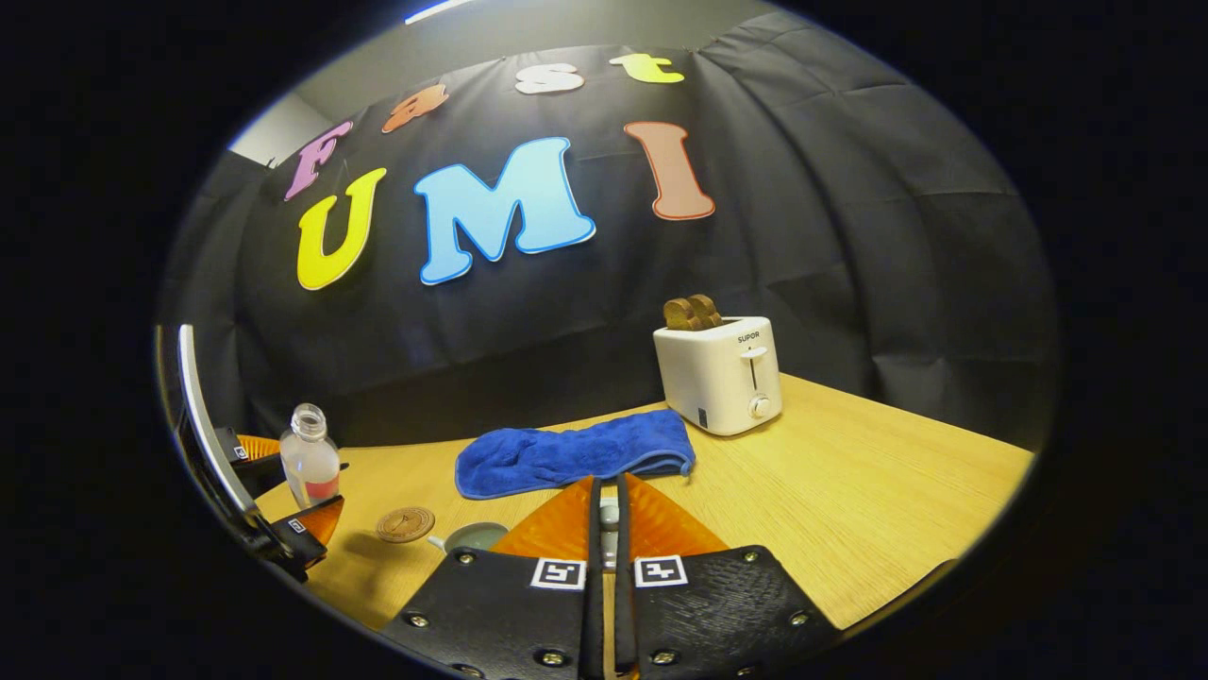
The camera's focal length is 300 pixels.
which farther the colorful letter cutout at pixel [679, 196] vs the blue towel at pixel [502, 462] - The colorful letter cutout.
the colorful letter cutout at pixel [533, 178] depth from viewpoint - 53 cm.
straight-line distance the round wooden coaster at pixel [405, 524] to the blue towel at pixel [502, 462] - 17 cm.
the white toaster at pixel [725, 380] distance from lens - 35 cm.
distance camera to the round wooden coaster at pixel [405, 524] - 24 cm.
